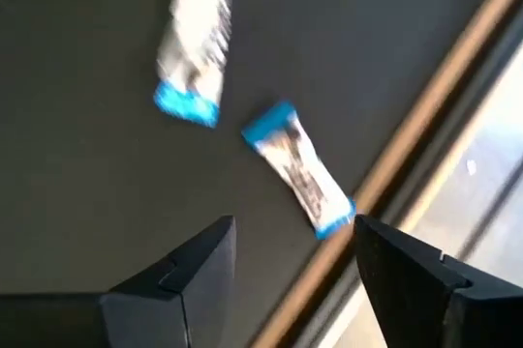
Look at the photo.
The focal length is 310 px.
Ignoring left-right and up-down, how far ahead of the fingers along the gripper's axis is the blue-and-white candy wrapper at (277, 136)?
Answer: 8.5 centimetres or so.
